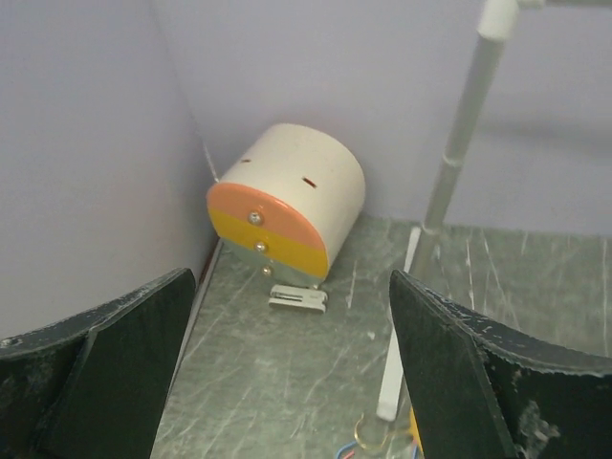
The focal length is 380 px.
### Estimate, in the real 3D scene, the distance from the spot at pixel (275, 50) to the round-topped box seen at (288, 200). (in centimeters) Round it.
24 cm

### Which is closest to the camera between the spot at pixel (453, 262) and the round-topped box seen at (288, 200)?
The round-topped box seen at (288, 200)

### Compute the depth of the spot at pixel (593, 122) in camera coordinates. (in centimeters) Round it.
58 cm

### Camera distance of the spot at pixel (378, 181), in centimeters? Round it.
75 cm

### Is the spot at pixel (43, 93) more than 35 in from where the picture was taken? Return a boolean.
False

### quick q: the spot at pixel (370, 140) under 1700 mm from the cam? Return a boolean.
True

